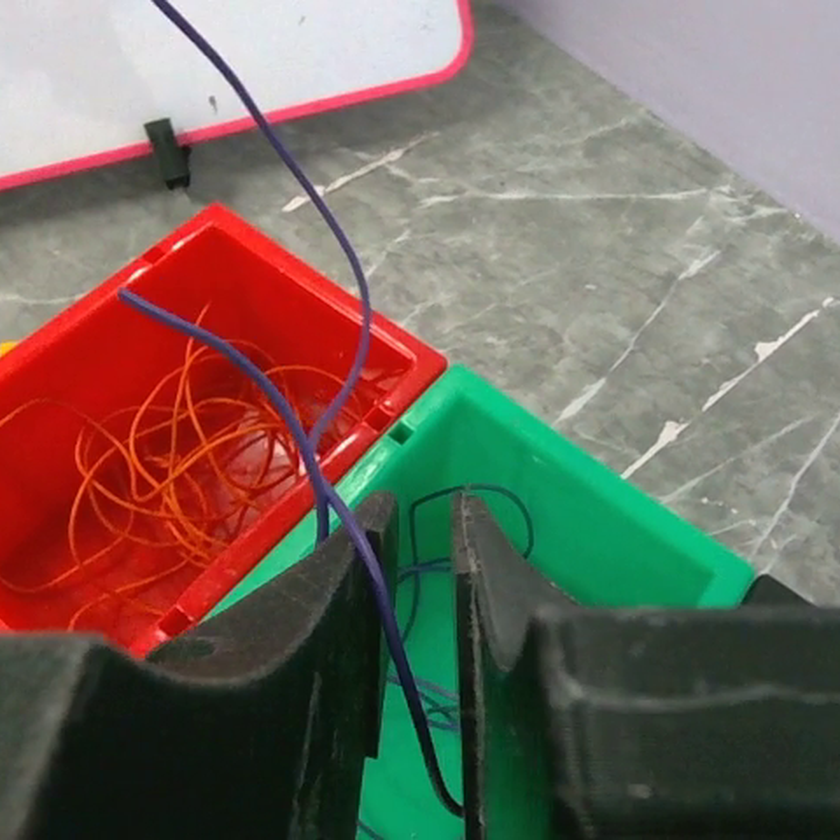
- Tell me the along-axis distance from the gripper's tips to the green bin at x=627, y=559. Round it.
- Approx. 5 centimetres.
- What left-right shift would put the TCP in line with the green bin? Round it.
- Right: 6 centimetres.
